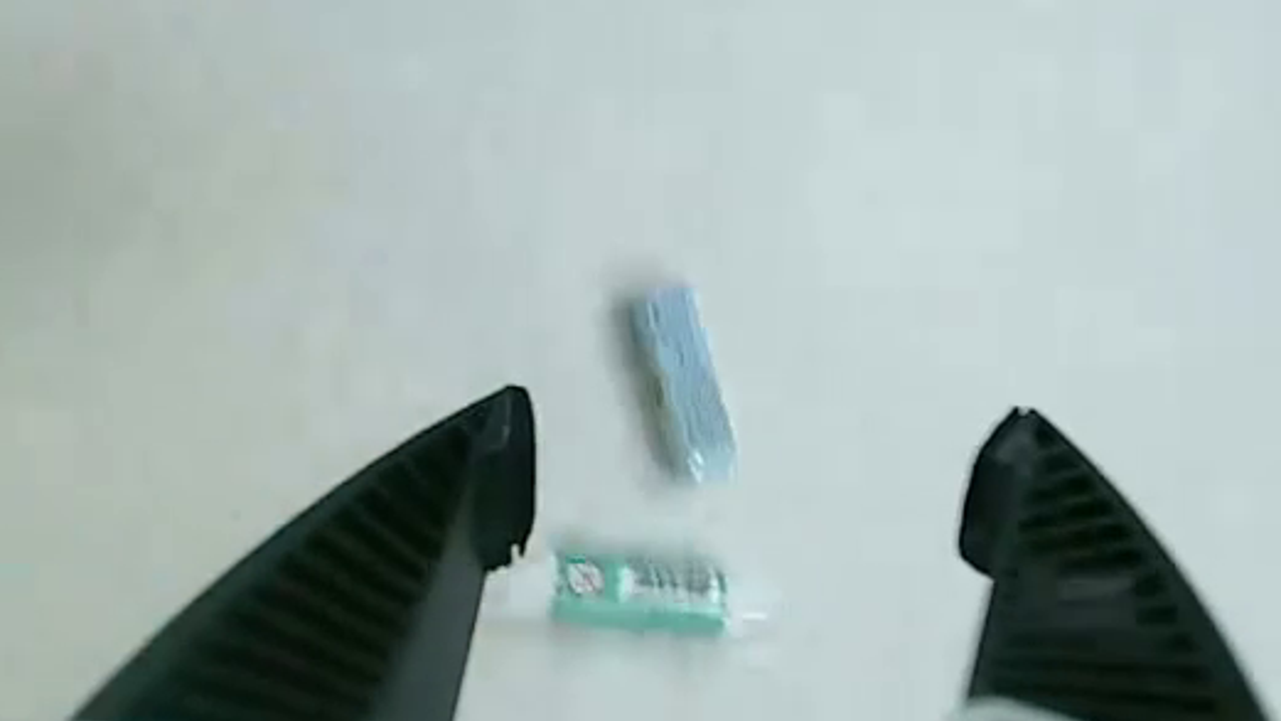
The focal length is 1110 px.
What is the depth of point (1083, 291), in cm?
38.6
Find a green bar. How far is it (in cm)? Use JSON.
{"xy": [642, 586], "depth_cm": 32.7}
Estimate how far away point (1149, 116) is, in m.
0.40
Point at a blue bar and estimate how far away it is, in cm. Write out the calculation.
Pixel: (679, 377)
Opposite edges: (654, 290), (707, 477)
Span in pixels = sqrt((707 - 654)^2 + (477 - 290)^2) = 194 px
True span ≈ 6.0 cm
Distance from the camera = focal length * true span / span in pixels = 1110 * 6.0 / 194 = 34.3 cm
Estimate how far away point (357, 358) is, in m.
0.33
